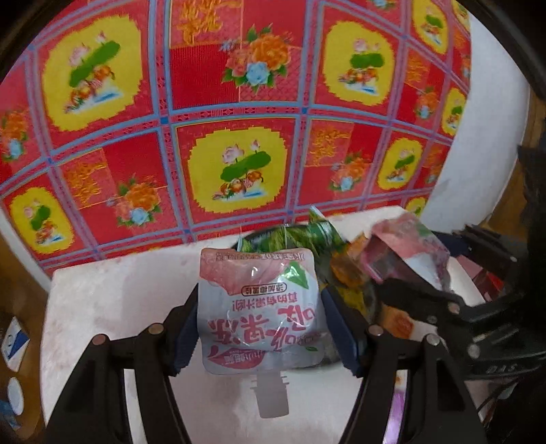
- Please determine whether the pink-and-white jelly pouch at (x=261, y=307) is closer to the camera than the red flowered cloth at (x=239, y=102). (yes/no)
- Yes.
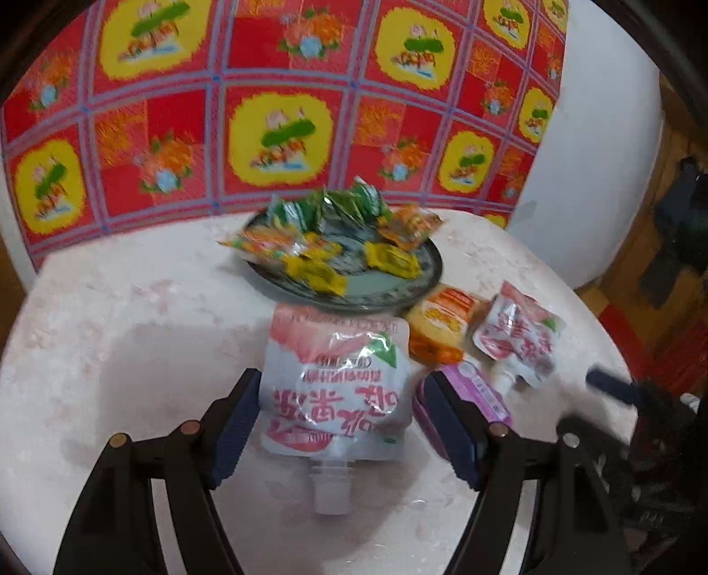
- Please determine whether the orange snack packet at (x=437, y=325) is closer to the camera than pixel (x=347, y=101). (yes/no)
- Yes.
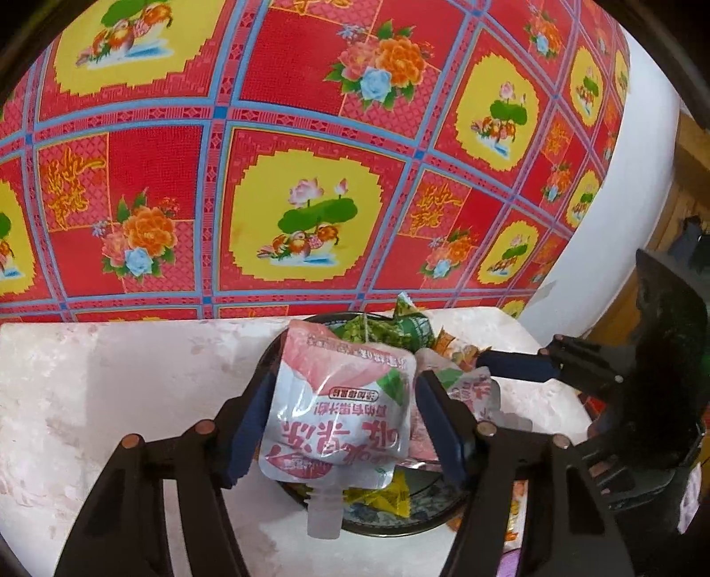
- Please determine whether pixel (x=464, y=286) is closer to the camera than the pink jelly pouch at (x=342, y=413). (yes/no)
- No.
